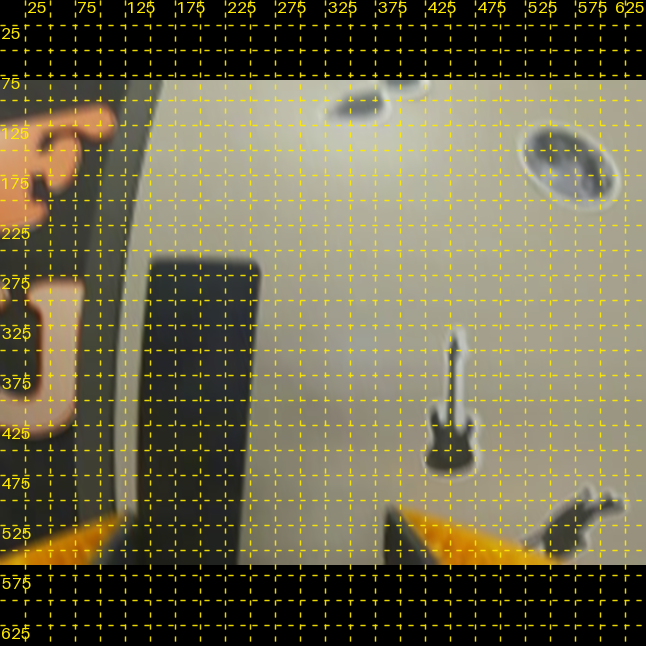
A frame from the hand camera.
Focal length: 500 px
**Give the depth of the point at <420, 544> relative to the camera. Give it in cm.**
12.0 cm

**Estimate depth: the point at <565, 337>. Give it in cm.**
16.5 cm

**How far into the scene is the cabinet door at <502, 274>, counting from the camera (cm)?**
16.6 cm

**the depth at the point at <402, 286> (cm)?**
16.4 cm

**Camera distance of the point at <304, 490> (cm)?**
15.3 cm

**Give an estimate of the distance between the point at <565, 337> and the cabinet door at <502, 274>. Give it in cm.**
3.6 cm

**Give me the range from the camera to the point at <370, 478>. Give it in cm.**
15.6 cm

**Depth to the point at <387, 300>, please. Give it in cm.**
16.3 cm

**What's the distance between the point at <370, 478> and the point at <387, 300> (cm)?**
6.8 cm

